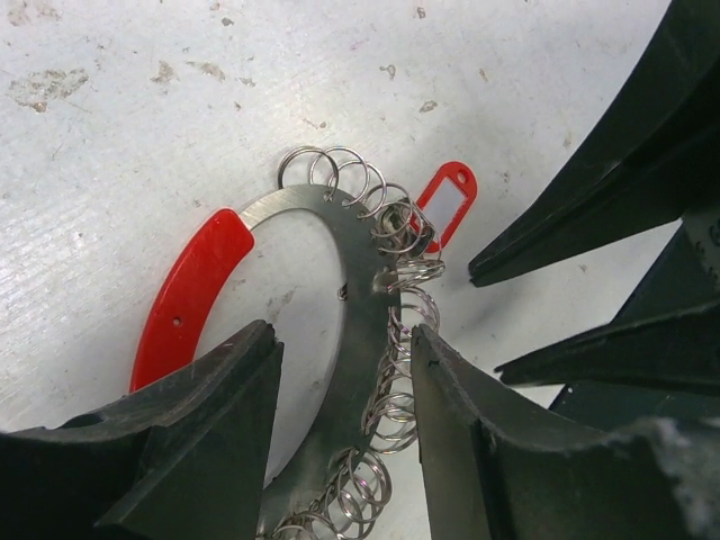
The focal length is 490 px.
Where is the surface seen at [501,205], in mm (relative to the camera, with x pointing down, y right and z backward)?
(-32, 69, -240)

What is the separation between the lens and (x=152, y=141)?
0.16 m

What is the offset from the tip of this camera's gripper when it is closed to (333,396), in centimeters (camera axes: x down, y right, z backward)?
(3.0, -0.5, -3.7)

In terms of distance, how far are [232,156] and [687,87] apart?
5.41 inches

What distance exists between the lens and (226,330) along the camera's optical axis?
168 mm

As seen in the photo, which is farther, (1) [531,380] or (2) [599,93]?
(2) [599,93]

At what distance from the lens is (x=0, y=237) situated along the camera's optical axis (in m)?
0.14

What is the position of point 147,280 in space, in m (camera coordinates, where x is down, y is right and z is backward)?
(0.004, -0.069, -0.158)

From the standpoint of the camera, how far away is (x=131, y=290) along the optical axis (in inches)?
6.09

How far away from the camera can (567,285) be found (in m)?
0.26

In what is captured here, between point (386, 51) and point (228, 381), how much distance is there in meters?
0.17

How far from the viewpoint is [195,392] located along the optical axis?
88 millimetres

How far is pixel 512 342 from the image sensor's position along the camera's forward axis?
0.24 metres

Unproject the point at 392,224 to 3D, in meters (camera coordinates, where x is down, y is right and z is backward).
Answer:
(-0.019, 0.013, -0.204)

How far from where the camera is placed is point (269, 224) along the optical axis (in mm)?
180

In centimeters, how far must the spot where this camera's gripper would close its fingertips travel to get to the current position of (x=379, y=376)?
5.5

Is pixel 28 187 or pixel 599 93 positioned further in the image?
pixel 599 93

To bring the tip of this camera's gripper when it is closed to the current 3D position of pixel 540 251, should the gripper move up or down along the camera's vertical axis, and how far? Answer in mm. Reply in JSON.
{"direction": "up", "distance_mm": 25}

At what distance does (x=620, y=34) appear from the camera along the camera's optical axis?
0.31 meters

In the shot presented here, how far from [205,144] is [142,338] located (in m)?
0.07

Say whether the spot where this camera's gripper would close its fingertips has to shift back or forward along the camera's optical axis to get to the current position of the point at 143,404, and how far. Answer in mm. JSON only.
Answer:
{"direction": "back", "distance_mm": 67}

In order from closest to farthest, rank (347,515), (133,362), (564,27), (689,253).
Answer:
(133,362) < (347,515) < (564,27) < (689,253)

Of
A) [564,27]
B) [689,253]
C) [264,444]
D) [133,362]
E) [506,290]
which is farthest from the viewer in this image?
[689,253]

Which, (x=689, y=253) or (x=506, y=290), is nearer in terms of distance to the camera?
(x=506, y=290)

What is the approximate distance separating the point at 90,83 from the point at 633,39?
32.0 centimetres

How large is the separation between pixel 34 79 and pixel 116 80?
0.90 inches

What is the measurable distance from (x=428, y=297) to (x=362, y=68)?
10.2 cm
